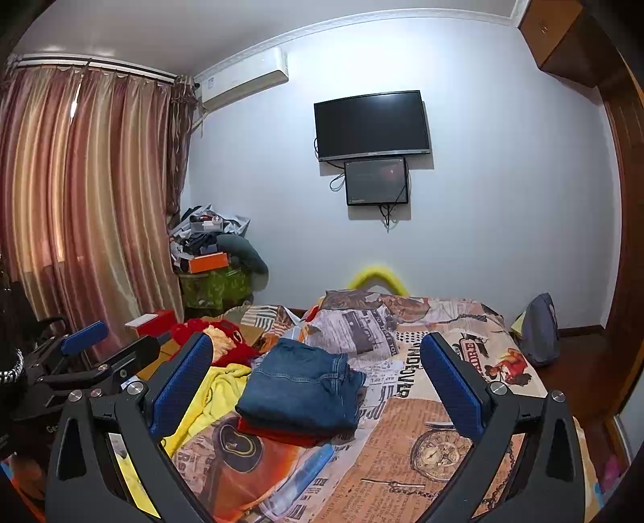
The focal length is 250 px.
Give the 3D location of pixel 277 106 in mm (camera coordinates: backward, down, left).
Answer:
(-1621, -1246, 284)

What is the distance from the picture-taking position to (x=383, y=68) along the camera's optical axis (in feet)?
4.141

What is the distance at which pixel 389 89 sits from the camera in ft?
4.270

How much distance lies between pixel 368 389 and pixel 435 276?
1.172m

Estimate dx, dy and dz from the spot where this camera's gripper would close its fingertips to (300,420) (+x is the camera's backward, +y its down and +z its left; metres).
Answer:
(-0.273, 0.253, 0.027)

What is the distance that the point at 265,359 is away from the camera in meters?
0.595

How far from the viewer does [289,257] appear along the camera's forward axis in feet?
6.140

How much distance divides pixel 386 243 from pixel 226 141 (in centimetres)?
157.8

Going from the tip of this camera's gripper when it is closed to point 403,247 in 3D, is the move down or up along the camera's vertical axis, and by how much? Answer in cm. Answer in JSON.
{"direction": "up", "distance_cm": 16.1}

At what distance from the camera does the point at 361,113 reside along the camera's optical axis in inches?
53.53

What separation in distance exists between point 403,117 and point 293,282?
4.670 feet

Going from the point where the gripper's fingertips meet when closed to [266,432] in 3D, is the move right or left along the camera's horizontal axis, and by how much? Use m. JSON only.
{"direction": "left", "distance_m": 0.103}

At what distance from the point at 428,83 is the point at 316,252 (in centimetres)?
146.6

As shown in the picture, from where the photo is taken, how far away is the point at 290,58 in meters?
1.467

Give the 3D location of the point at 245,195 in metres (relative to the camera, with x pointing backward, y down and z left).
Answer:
(-1.902, -0.580, 0.562)

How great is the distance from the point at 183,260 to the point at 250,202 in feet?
2.279

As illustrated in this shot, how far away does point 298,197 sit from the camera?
1740 millimetres

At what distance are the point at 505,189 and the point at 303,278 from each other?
5.201 ft

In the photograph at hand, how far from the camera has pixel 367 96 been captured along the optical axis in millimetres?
1313

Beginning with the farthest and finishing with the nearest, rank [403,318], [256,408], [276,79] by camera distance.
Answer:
[276,79] → [403,318] → [256,408]

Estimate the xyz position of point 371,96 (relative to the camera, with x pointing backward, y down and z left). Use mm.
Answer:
(-1303, -1104, -371)

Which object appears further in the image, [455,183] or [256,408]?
[455,183]

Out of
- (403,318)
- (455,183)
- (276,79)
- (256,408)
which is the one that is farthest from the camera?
(276,79)

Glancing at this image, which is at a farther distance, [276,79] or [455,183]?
[276,79]

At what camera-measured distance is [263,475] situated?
328mm

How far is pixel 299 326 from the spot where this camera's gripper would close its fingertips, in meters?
0.758

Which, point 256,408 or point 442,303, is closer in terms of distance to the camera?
point 256,408
